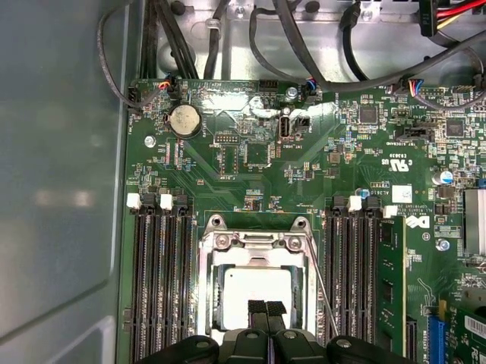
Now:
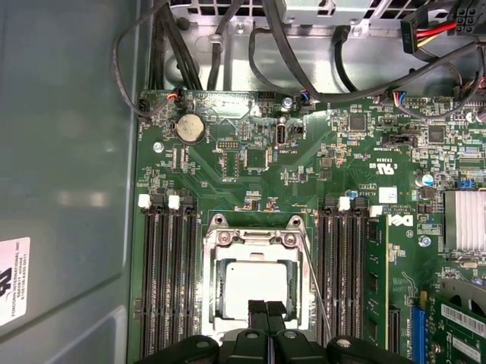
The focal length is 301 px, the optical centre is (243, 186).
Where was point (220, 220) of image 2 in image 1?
[218, 221]
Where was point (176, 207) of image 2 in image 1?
[169, 207]
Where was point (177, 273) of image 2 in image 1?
[170, 280]
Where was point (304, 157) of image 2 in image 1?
[309, 152]
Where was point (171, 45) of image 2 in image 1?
[165, 31]
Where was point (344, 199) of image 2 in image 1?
[355, 198]
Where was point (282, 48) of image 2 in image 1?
[287, 27]
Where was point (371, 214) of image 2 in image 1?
[385, 215]
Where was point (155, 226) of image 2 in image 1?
[146, 228]
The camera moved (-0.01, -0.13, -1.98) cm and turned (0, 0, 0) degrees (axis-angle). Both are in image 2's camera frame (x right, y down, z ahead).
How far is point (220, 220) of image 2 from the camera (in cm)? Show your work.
In image 1: (218, 221)
Lens distortion: small
Corrected for the turn = (218, 221) rotated by (0, 0, 0) degrees = (218, 221)
Disparity in x = 218 - 220 = -2 px, too small to triangulate
Estimated depth ≈ 22.0 cm
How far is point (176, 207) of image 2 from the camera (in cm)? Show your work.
In image 1: (169, 207)
Lens distortion: small
Corrected for the turn = (169, 207) rotated by (0, 0, 0) degrees = (169, 207)
Disparity in x = 169 - 176 = -7 px, too small to triangulate
Estimated depth ≈ 20.4 cm
